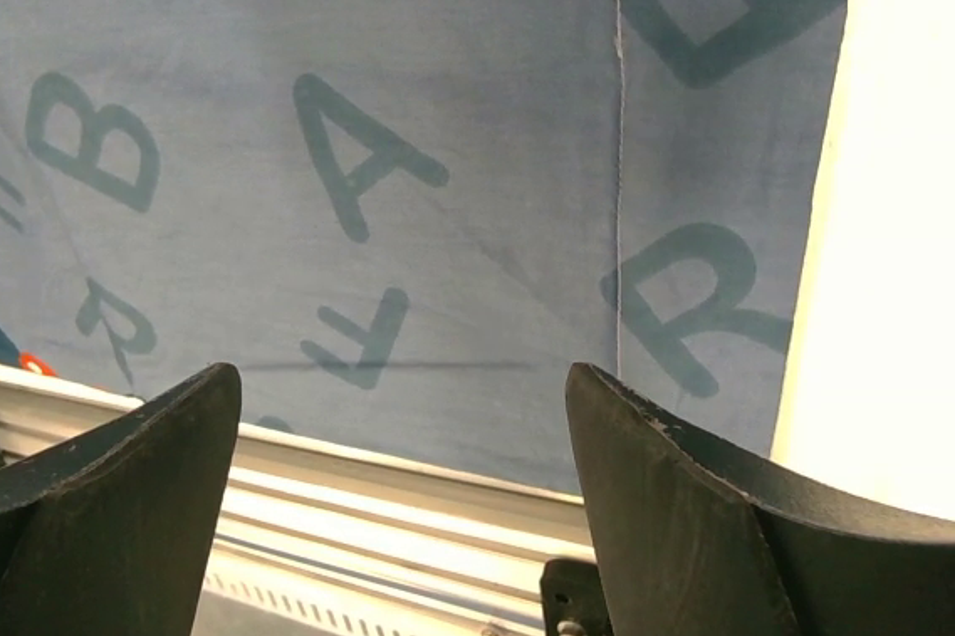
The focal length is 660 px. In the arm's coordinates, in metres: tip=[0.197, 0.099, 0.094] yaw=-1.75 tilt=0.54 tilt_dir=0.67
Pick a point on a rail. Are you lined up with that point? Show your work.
Rail: at (385, 495)
Going straight down, the gripper lands at: (507, 228)
Offset right in the image ≈ -0.051 m
Offset up in the image ≈ -0.161 m
Image right, in the arm's axes = (cos(yaw), sin(yaw)) = (cos(-1.75), sin(-1.75)) = (-0.178, -0.984)
Image up, in the arm's axes = (-sin(yaw), cos(yaw)) = (0.984, -0.178)
Move = offset right × image right + offset up × image up = -0.051 × (-0.178, -0.984) + (-0.161) × (0.984, -0.178) = (-0.149, 0.079) m
Goal = tip + move = (0.197, 0.099) + (-0.149, 0.079) = (0.048, 0.178) m
Distance to move = √((-0.149)² + 0.079²) = 0.169 m
Lined up (within 0.02 m)? 0.169 ≥ 0.02, so no
